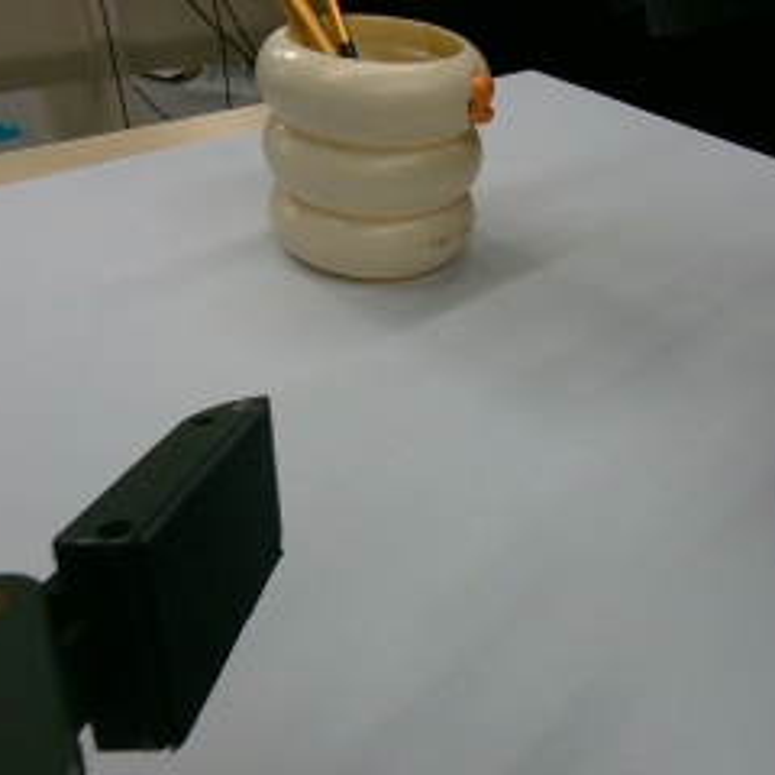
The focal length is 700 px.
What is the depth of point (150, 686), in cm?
6.8
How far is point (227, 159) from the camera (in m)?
0.43
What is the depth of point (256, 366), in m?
0.28
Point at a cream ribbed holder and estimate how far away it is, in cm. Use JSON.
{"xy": [369, 134], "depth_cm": 28.4}
